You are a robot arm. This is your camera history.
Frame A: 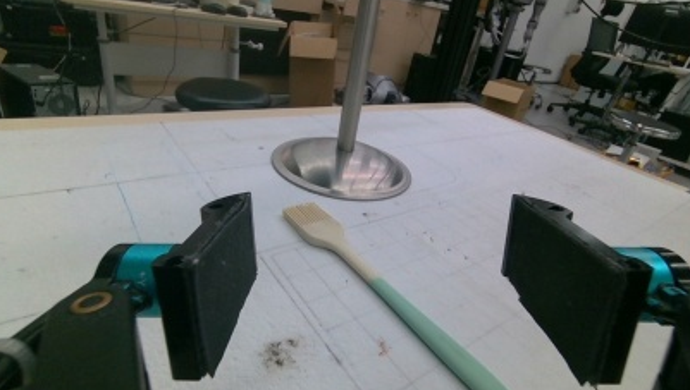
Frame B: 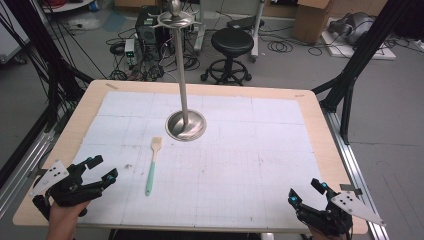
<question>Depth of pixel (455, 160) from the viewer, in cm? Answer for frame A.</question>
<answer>About 47.6cm</answer>
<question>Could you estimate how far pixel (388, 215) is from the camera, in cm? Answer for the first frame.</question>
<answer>About 32.9cm</answer>
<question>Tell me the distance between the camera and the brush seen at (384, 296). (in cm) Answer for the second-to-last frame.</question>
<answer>About 23.9cm</answer>
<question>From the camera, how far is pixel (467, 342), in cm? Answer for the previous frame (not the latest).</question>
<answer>About 21.7cm</answer>
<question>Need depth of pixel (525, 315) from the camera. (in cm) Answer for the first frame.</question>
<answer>About 24.5cm</answer>
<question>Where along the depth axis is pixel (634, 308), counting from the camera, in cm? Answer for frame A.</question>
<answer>About 6.3cm</answer>
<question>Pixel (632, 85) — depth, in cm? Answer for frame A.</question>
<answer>About 335.2cm</answer>
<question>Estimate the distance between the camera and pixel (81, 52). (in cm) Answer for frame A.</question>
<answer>About 195.7cm</answer>
